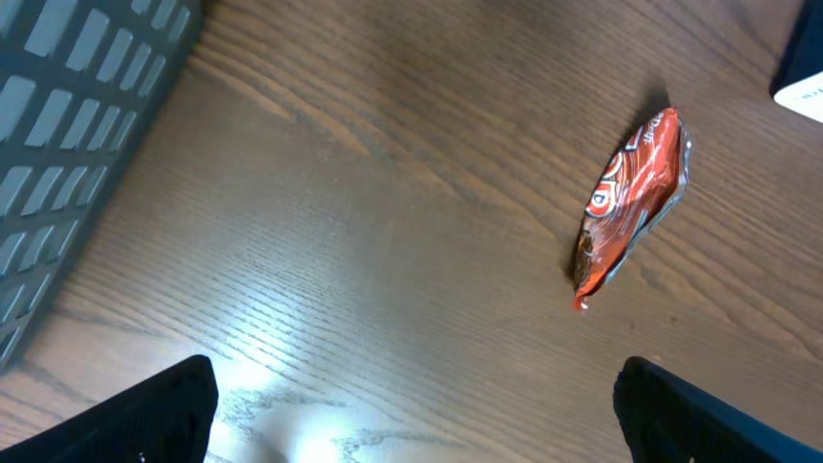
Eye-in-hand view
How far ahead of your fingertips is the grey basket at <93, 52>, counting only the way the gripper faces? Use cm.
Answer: 12.6 cm.
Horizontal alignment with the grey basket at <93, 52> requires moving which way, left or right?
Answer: Left.
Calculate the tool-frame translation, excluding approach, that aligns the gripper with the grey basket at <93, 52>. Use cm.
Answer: 14.0 cm to the left; 6.3 cm up.
